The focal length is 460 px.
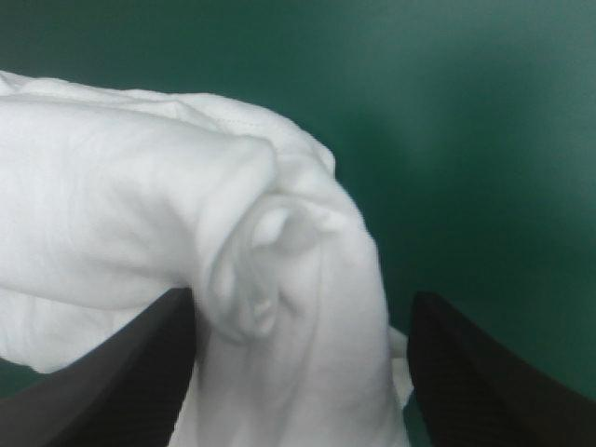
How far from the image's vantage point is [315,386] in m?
0.113

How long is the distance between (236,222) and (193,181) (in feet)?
0.046

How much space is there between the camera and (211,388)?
120 millimetres

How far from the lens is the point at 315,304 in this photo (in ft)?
0.362

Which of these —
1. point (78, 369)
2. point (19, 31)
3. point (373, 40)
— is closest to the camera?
point (78, 369)

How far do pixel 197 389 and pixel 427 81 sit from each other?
10.5 centimetres

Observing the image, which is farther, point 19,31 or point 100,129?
point 19,31

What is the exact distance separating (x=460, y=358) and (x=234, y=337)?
0.053 meters

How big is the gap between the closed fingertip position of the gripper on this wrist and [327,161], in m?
0.047

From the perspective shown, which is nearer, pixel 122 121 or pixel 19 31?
pixel 122 121

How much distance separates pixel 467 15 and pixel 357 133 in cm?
4.3

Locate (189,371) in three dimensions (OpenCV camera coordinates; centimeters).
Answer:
(-2.7, 4.2, 11.6)

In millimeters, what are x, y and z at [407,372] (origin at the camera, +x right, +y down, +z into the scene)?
(31, 49, 132)

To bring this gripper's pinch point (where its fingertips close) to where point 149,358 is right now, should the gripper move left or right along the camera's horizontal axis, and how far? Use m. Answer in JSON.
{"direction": "left", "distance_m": 0.030}

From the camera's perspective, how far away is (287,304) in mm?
112

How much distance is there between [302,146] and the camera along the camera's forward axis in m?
0.128

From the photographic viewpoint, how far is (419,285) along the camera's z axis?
0.145 m

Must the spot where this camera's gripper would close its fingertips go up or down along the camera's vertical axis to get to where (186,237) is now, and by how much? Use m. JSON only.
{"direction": "up", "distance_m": 0.024}

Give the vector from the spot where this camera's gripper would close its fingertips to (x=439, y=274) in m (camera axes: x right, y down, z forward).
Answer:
(0.042, -0.010, 0.020)

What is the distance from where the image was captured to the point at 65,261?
12.4cm

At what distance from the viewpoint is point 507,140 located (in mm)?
127

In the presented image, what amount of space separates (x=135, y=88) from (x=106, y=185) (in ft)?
0.206

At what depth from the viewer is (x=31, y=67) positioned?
0.587ft

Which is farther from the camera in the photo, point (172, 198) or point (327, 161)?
point (327, 161)

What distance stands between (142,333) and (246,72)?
0.294ft

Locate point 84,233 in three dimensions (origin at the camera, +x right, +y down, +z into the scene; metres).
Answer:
(-0.055, 0.008, 0.120)

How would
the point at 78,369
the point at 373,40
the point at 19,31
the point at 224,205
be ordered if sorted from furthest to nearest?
the point at 19,31 → the point at 373,40 → the point at 224,205 → the point at 78,369
